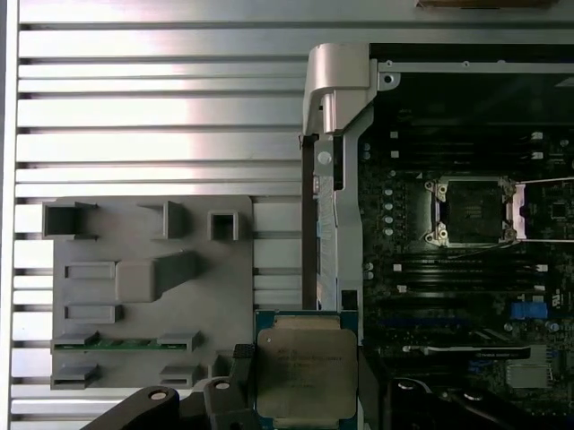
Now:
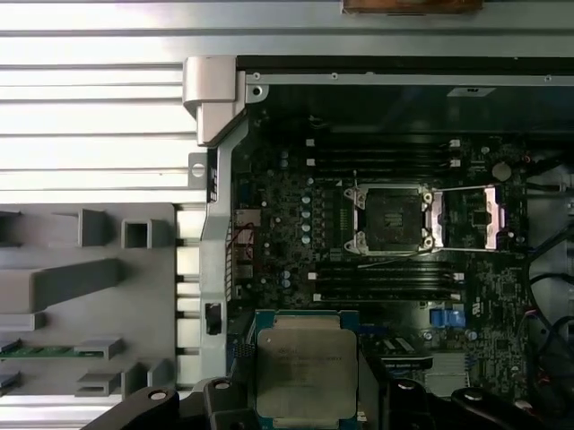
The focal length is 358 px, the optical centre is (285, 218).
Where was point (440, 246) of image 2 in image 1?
[521, 238]
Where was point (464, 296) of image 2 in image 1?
[545, 287]
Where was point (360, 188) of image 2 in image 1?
[441, 181]
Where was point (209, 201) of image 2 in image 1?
[335, 188]
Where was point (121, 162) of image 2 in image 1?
[197, 155]
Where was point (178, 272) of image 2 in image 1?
[255, 265]
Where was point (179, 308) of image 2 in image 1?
[256, 301]
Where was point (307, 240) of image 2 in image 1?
[390, 232]
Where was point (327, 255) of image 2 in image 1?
[408, 247]
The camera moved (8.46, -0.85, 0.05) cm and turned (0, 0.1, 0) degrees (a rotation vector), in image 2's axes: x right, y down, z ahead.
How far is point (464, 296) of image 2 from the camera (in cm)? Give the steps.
In image 1: (545, 287)
Lens distortion: small
Without the rotation = (545, 287) rotated by (0, -0.1, 0) degrees = (544, 287)
Shift in x = 544 − 464 = 80 px
Pixels from centre = 544 − 285 = 259 px
Depth = (focal length × move right − pixels from centre × move ahead) ÷ shift = (358 × 8.46 − 259 × 0.05) ÷ 80 = (3028.68 − 12.95) ÷ 80 = 3015.73 ÷ 80 = 37.7 cm
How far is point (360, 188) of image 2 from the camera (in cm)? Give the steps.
In image 1: (441, 181)
Lens distortion: small
Without the rotation = (441, 181) rotated by (0, -0.1, 0) degrees = (440, 181)
Shift in x = 440 − 360 = 80 px
Pixels from centre = 440 − 285 = 155 px
Depth = (focal length × move right − pixels from centre × move ahead) ÷ shift = (358 × 8.46 − 155 × 0.05) ÷ 80 = (3028.68 − 7.75) ÷ 80 = 3020.93 ÷ 80 = 37.8 cm
